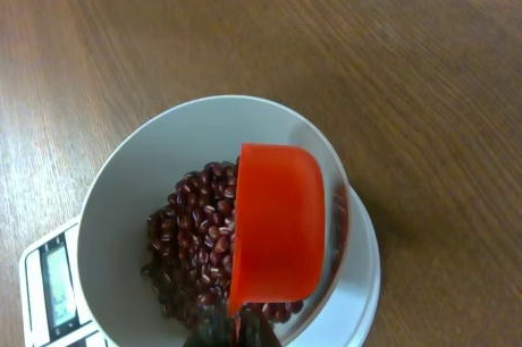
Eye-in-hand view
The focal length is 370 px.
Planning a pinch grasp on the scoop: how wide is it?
~2.8 cm
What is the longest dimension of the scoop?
~5.1 cm
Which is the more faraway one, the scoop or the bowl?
the bowl
